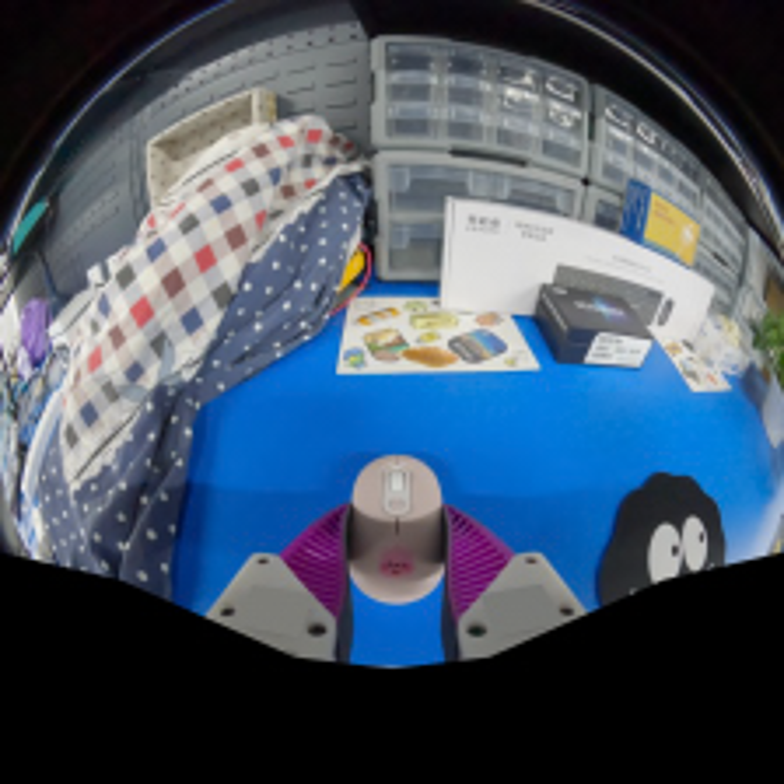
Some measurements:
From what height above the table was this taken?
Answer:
approx. 0.206 m
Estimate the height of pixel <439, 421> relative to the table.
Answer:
approx. 0.000 m
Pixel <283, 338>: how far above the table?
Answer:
approx. 0.024 m
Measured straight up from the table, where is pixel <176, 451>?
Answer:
approx. 0.020 m
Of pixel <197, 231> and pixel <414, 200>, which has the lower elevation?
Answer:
pixel <414, 200>
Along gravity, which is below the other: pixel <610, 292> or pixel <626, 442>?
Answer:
pixel <626, 442>
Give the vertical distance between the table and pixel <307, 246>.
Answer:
approx. 0.104 m
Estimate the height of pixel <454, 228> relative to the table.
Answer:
approx. 0.113 m
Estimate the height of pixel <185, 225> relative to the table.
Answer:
approx. 0.171 m
